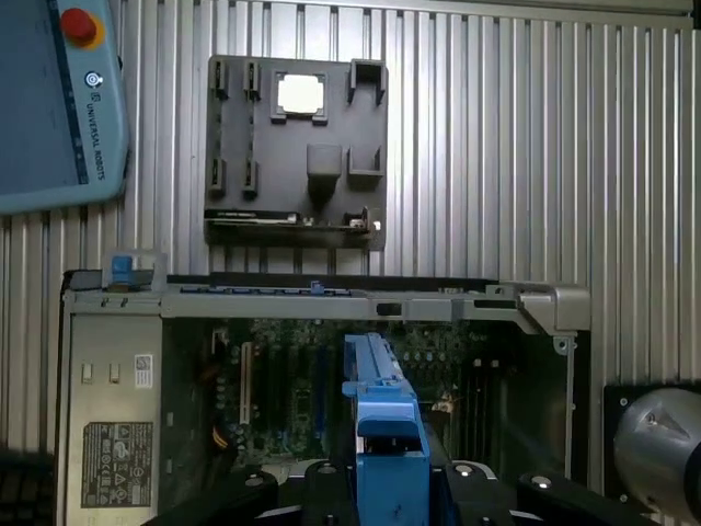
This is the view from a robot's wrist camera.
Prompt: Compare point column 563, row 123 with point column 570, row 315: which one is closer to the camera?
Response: Point column 570, row 315

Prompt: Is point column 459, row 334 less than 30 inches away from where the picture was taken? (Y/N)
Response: Y

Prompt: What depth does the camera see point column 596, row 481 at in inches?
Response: 20.8 inches

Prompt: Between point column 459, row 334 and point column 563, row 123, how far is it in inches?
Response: 11.5 inches

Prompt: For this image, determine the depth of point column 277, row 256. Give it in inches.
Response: 19.4 inches

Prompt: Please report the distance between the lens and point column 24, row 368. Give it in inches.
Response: 18.6 inches

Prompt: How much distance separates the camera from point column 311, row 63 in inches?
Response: 19.4 inches

